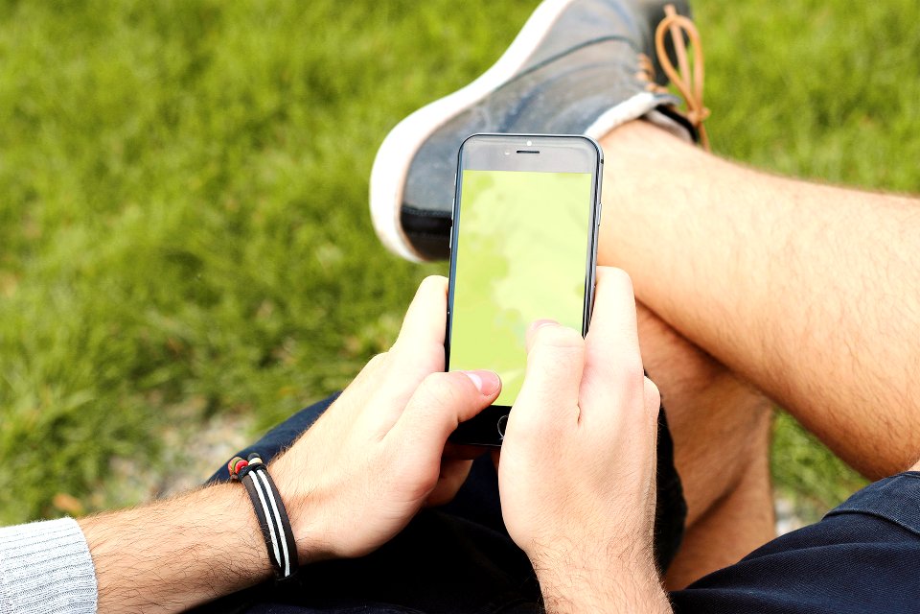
Q1. In this image, is the black smartphone at (519,255) narrower than 3.7 inches? (yes/no)
A1. yes

Q2. Estimate the real-world distance between the black smartphone at (519,255) and the beaded bracelet at (267,513). Roughly is fine. Tell me briefly.
A2. Going straight from the black smartphone at (519,255) to the beaded bracelet at (267,513) covers 6 inches.

Q3. Report the longest visible dimension of the black smartphone at (519,255). Roughly is fine. Tell me briefly.
A3. The maximum extent of the black smartphone at (519,255) is roughly 6 inches.

